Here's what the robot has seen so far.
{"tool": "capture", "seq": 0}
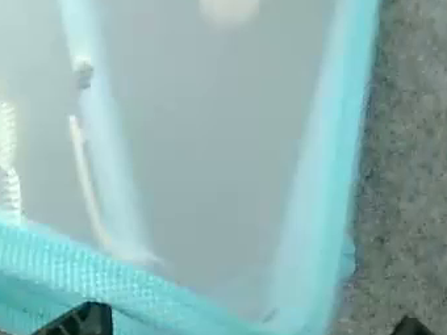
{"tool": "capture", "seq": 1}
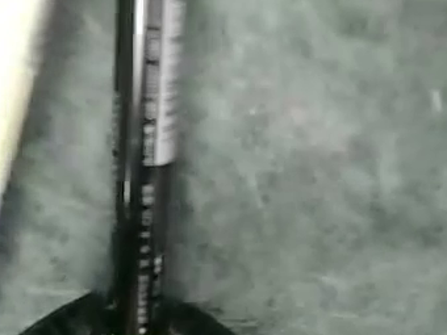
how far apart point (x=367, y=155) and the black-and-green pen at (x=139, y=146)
1.5 inches.
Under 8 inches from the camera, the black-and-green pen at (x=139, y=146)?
Yes.
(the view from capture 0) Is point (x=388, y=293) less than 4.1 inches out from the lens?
No.
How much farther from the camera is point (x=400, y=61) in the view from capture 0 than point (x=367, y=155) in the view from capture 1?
6.3 inches.
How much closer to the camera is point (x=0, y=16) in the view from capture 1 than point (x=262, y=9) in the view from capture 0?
6.5 inches.
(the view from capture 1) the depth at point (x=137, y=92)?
3.8 inches.
